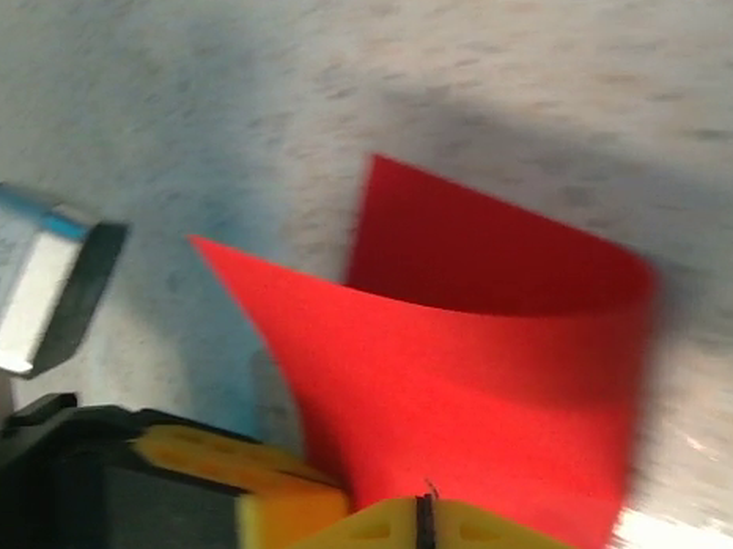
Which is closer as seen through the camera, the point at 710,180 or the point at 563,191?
the point at 710,180

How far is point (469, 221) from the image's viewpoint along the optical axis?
0.480 feet

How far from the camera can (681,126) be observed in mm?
112

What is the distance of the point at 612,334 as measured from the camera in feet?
0.40

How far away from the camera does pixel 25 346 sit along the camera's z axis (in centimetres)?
14.9

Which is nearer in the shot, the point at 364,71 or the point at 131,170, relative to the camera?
the point at 364,71

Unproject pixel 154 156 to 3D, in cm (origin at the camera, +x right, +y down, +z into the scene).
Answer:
(-8.0, -4.5, 24.3)

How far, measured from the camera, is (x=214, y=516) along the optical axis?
15.6 centimetres

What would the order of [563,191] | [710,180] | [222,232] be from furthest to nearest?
[222,232]
[563,191]
[710,180]

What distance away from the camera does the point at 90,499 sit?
15.5 cm

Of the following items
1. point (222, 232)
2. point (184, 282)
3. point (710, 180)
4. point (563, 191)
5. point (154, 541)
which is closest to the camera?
point (710, 180)

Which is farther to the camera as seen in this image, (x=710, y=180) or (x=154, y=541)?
(x=154, y=541)

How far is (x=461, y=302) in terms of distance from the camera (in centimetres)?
15.0

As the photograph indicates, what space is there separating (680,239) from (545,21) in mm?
54

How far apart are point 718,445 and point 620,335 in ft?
0.09

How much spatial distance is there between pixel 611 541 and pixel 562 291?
56 mm

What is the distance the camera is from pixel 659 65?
113mm

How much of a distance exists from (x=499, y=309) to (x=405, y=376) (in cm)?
3.0

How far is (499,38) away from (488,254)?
0.157ft

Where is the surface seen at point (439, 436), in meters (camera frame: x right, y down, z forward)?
(0.019, 0.041, 0.155)

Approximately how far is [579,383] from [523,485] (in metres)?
0.03

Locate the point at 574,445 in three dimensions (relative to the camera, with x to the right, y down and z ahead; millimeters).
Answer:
(46, 38, 130)

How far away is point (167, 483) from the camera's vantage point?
0.15 meters
